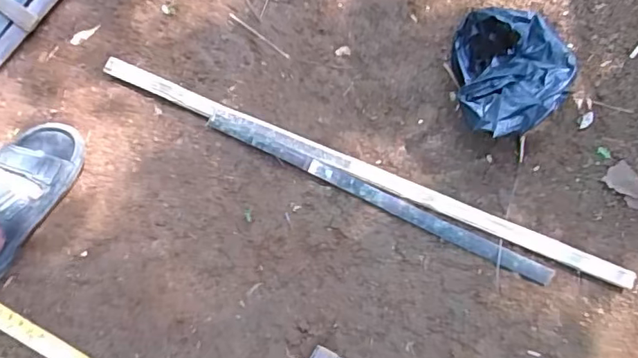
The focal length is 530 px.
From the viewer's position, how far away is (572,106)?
85.5cm

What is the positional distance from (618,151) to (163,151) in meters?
0.740

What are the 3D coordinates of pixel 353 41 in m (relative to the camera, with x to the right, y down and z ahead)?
(0.058, -0.235, 0.895)

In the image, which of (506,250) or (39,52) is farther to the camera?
(39,52)

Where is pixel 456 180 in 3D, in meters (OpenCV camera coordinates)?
(0.220, 0.003, 0.842)

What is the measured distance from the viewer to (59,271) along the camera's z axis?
2.785ft

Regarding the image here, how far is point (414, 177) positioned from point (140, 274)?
46.7 cm

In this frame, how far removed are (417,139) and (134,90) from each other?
48.5 centimetres

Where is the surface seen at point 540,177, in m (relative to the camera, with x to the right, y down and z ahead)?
(0.355, -0.003, 0.844)

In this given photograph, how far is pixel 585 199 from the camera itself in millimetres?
834

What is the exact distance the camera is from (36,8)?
0.898 m

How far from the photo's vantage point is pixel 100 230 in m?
0.857

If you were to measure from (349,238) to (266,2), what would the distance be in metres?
0.433

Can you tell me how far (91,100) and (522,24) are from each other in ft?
2.339

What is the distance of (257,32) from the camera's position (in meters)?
0.896

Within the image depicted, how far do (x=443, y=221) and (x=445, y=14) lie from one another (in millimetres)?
356

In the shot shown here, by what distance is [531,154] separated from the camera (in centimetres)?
84.9

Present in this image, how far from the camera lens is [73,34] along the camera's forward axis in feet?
3.008

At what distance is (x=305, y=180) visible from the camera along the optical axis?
0.858 metres

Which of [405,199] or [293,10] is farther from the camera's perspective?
[293,10]

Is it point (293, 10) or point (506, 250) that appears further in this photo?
point (293, 10)
